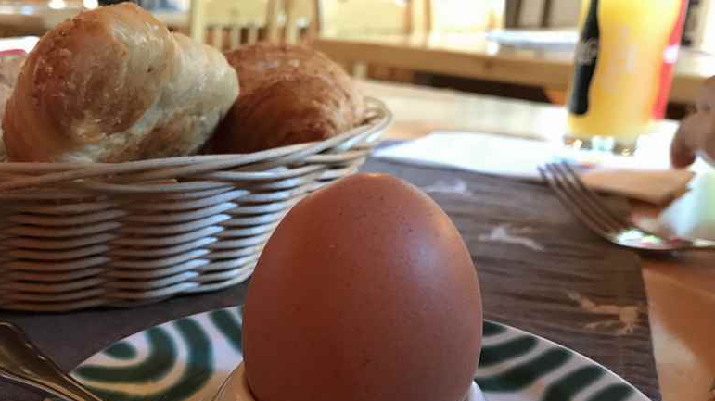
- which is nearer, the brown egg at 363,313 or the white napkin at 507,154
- The brown egg.
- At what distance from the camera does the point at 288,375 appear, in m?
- Roughly 0.25 metres.
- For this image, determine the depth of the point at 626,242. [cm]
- Roughly 43 centimetres.
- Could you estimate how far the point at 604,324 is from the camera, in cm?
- Roughly 36 centimetres.
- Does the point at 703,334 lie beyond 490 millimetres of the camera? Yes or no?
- No.
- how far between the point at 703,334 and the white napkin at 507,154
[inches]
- Roughly 9 inches.
